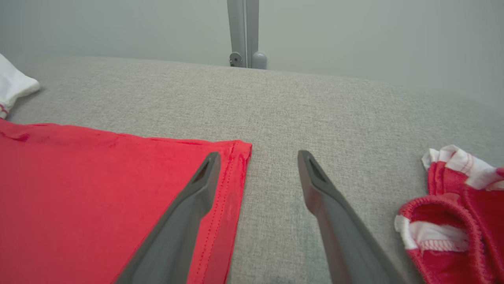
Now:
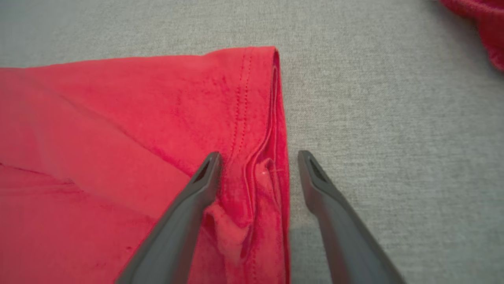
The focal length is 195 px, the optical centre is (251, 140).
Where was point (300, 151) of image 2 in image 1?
moved
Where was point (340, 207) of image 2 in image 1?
on the gripper
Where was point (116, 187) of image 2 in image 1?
out of view
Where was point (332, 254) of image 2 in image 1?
on the gripper
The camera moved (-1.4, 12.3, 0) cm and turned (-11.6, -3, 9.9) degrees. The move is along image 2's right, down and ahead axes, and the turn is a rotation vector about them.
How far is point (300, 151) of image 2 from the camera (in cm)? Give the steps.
Same point in image 1: it moved, so can't triangulate
Depth: about 10.1 cm
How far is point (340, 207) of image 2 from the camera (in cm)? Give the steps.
Same point in image 1: it moves with the camera, so can't triangulate
Depth: about 7.1 cm
